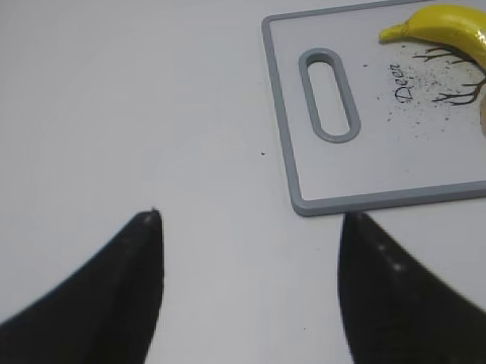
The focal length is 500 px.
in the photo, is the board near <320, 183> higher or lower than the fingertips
higher

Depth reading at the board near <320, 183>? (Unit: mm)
382

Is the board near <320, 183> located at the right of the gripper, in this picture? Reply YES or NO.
YES

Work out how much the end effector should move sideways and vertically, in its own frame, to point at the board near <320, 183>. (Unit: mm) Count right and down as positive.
(57, 108)

